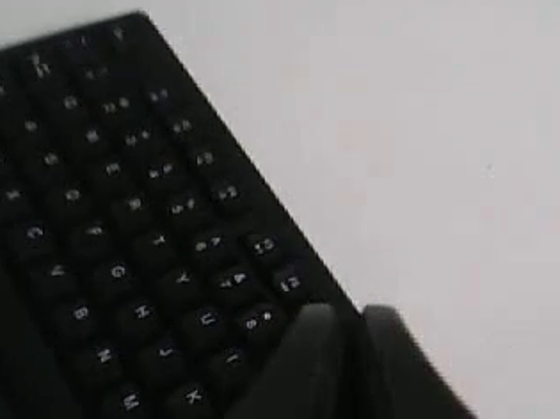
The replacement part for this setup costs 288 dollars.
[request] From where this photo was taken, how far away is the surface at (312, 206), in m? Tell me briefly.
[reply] Approximately 0.399 m.
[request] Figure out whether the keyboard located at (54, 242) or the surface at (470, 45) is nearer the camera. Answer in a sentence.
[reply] The closer one is the keyboard located at (54, 242).
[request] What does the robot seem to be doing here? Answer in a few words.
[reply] Reaching toward a keyboard
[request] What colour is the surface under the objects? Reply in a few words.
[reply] White or very pale
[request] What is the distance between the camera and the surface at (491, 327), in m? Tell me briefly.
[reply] Approximately 0.384 m.
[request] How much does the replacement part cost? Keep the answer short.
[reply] 288 dollars
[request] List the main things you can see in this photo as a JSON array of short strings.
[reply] ["keyboard", "gripper fingers", "white surface"]
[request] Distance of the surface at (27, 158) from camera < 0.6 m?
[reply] Yes
